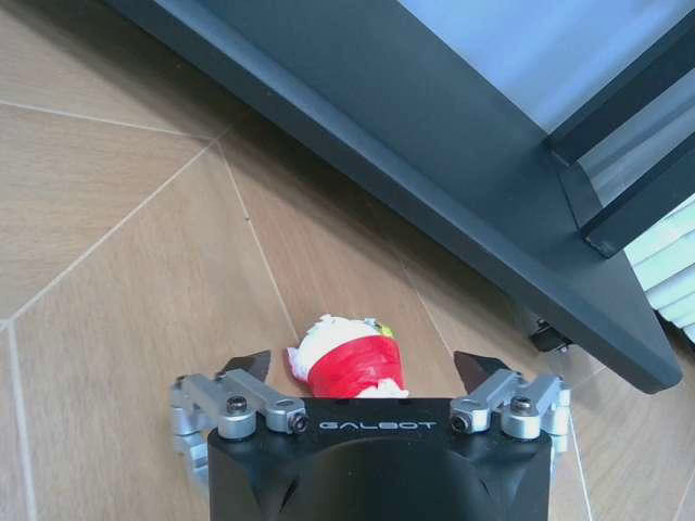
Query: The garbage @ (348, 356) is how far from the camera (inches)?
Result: It's 8.6 in away.
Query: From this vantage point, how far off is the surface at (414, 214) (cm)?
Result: Depth: 29.9 cm.
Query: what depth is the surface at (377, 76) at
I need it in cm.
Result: It's roughly 36.0 cm from the lens.
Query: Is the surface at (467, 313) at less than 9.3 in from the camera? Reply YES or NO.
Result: NO.
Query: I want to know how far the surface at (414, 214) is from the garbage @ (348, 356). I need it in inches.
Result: ~4.9 in
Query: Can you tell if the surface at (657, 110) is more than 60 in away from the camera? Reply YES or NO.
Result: NO.
